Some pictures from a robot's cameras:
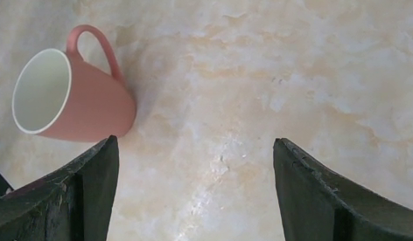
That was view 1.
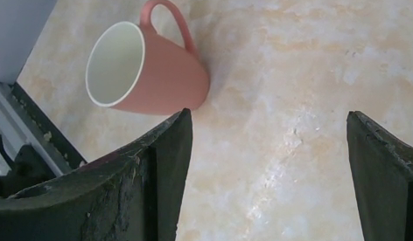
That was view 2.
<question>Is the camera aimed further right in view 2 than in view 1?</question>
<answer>no</answer>
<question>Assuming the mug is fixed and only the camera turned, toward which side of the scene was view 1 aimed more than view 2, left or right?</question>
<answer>right</answer>
